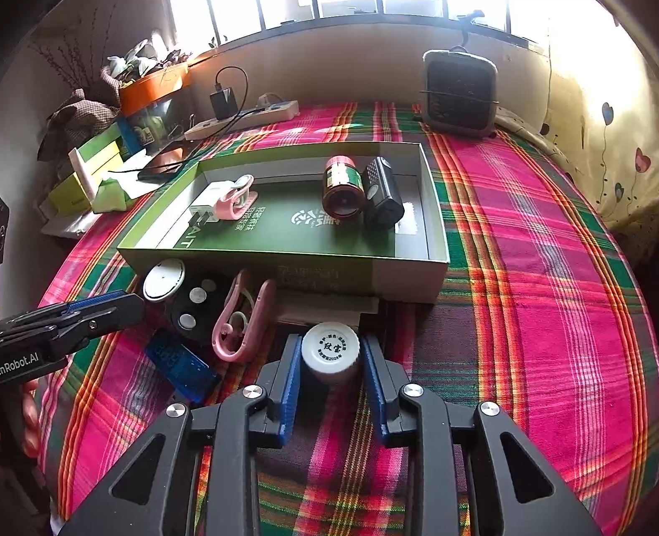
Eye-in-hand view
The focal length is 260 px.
Report the depth value at the spot at (346, 103).
roughly 18.8 in
How far from the camera would you say the spot at (172, 179) is?
roughly 12.8 in
Estimate how far from the lens the spot at (121, 168) is.
roughly 11.5 in
What's the distance to the spot at (449, 291) from the camera position?
roughly 5.6 in
I'd like to know the distance between the spot at (436, 95) and the spot at (346, 103).
roughly 9.7 in
Camera-wise, the spot at (185, 167) or the spot at (436, 95), which is closer?
the spot at (436, 95)
Is the separation between the spot at (527, 223) and the camera under 5 in?
nope
